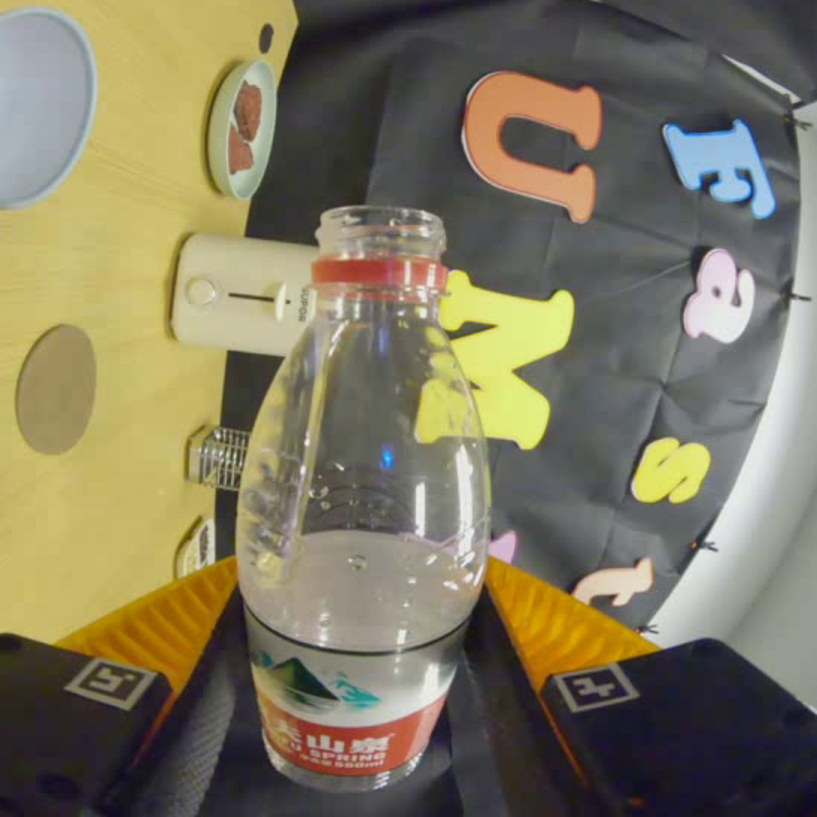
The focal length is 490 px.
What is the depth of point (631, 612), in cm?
118.6
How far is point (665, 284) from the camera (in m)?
0.913
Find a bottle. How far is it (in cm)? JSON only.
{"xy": [363, 528], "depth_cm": 9.5}
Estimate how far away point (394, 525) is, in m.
0.095
